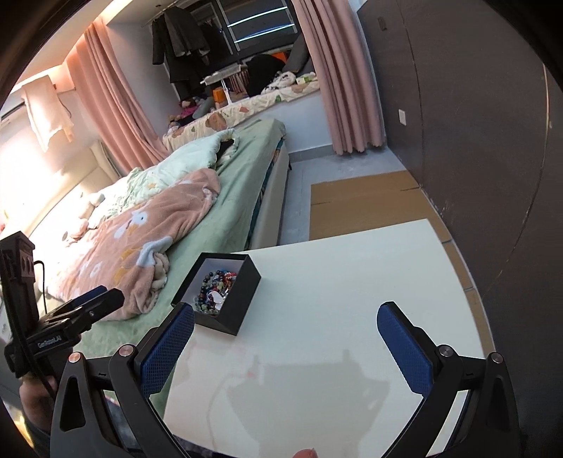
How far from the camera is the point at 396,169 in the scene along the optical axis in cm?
128.5

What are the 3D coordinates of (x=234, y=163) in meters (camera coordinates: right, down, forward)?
(-0.223, -0.347, 0.898)

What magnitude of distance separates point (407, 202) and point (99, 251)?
142.2 centimetres

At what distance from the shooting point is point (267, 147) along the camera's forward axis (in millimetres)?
1073

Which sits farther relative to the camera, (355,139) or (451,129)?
(355,139)

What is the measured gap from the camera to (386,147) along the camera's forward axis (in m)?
1.56

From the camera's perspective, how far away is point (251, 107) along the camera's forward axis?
1.48 metres

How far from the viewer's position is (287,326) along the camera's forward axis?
293 millimetres

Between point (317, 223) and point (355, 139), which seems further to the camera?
point (355, 139)

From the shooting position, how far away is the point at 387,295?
0.28m

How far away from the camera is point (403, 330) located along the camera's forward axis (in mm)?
76

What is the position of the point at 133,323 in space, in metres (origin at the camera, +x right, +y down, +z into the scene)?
(-0.345, 0.184, 0.380)

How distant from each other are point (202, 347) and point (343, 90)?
1.62 metres

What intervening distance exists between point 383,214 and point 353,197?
23.9 centimetres

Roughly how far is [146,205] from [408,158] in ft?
4.68

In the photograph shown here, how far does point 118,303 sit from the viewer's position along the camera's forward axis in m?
0.15

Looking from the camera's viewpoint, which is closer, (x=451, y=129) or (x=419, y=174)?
(x=451, y=129)
